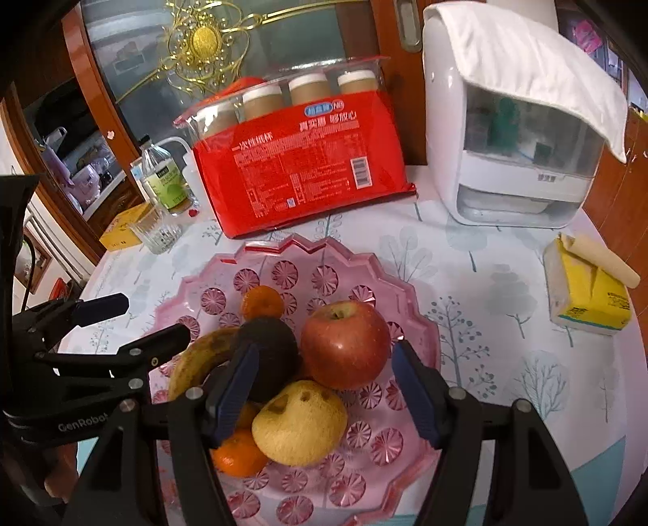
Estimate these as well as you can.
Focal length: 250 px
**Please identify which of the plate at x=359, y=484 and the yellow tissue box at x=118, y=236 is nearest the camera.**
The plate, by the look of it.

